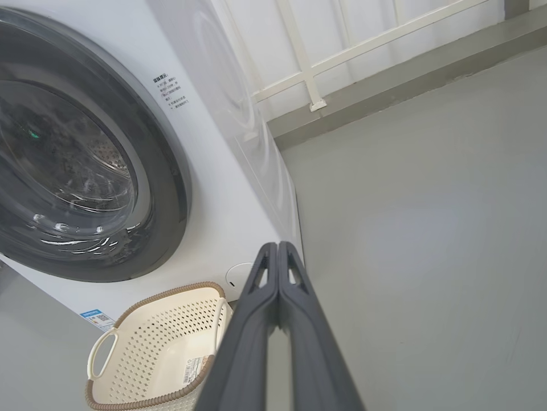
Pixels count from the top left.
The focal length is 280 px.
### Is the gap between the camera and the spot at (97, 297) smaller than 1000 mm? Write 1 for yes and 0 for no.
1

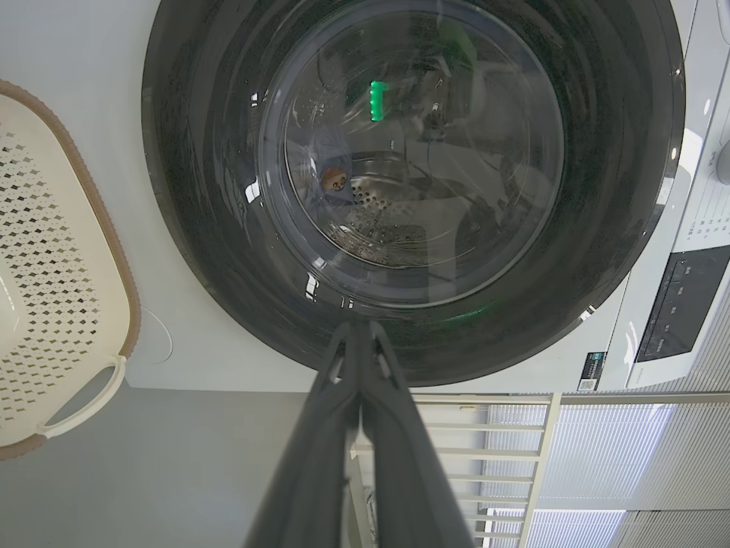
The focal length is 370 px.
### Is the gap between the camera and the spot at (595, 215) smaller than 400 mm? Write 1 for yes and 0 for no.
1

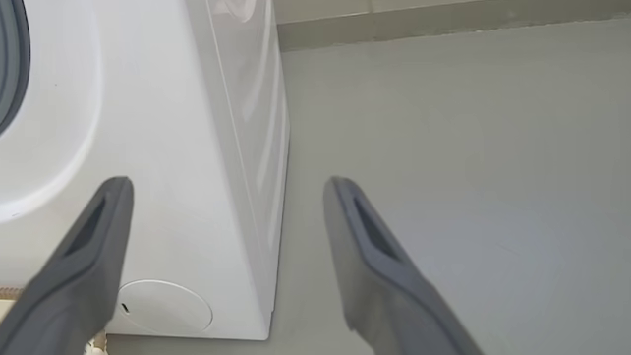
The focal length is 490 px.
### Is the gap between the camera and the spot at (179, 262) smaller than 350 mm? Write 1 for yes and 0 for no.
0

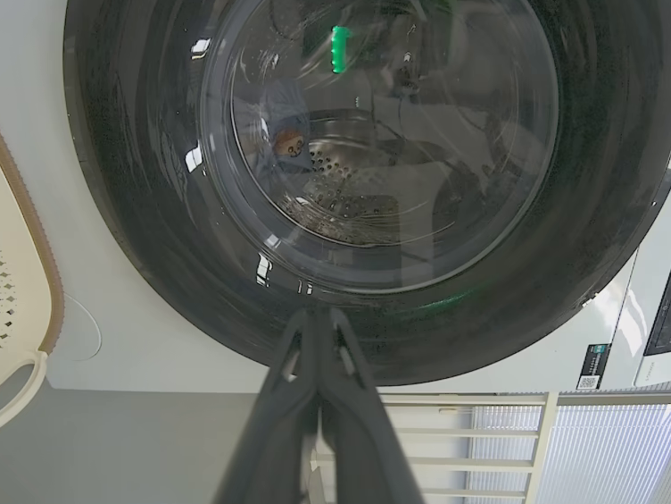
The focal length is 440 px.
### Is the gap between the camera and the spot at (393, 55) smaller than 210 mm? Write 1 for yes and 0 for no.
0

